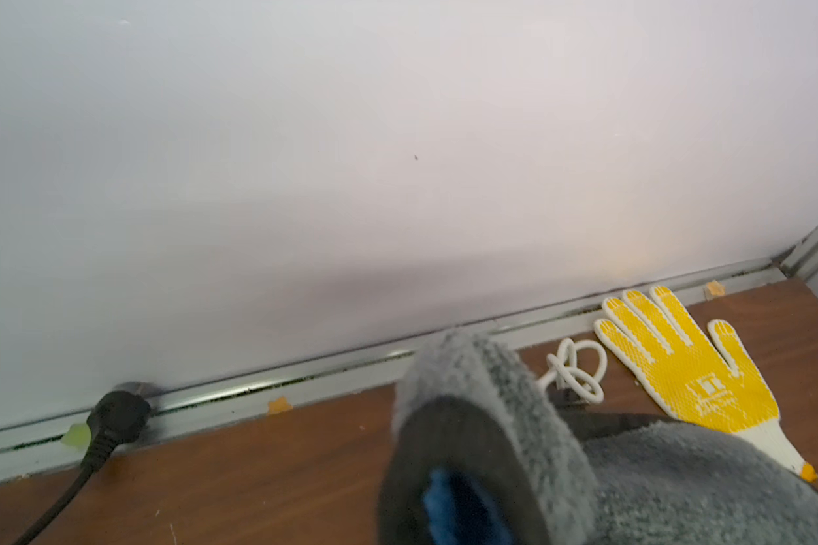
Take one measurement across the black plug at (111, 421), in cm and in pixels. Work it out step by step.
Actual size ~ 3.5 cm
Opposite edges: (97, 403), (128, 443)
Size in pixels = sqrt((128 - 97)**2 + (443 - 403)**2) = 51 px
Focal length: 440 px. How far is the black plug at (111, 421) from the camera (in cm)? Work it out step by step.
Depth = focal length * actual size / size in pixels = 440 * 3.5 / 51 = 30.2 cm
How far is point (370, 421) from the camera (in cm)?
36.6
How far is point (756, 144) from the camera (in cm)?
35.4
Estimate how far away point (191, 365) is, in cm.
33.8
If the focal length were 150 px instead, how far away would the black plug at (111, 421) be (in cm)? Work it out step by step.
Depth = focal length * actual size / size in pixels = 150 * 3.5 / 51 = 10.3 cm
